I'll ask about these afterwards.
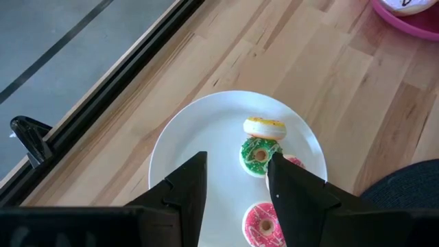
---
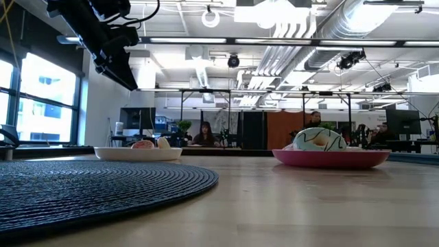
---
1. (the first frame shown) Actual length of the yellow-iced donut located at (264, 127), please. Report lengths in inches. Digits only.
2.0
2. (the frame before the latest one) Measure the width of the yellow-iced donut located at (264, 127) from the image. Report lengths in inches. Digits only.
0.9
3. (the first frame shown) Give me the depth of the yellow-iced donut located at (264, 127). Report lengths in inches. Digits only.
10.2
